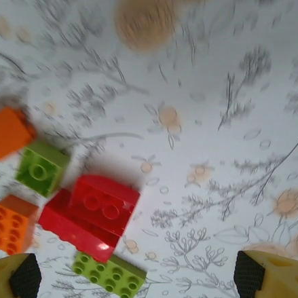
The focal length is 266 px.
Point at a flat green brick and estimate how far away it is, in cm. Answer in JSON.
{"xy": [110, 275], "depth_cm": 23.6}
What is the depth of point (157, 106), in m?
0.188
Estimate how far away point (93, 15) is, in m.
0.177
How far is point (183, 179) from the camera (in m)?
0.201
